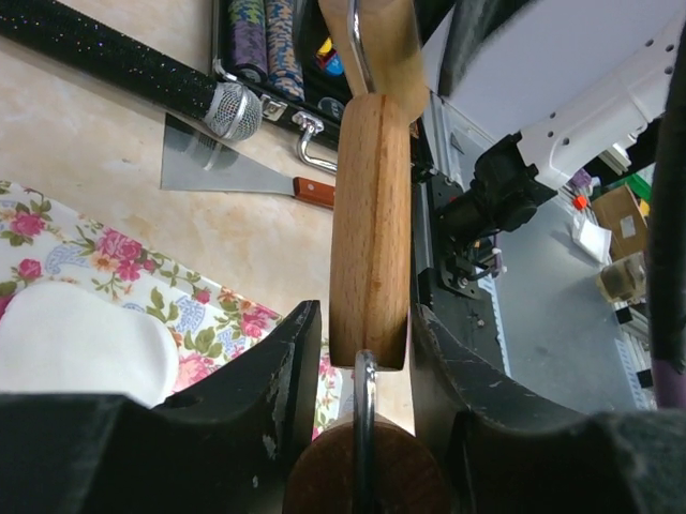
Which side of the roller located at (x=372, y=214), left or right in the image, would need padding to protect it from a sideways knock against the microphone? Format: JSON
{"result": "left"}

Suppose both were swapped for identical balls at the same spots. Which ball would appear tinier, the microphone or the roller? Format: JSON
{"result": "the microphone"}

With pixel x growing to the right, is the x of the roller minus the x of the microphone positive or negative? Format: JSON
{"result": "positive"}

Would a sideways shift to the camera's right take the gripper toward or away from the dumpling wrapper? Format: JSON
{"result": "away from"}

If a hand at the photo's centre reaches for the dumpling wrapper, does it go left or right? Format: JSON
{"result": "left"}

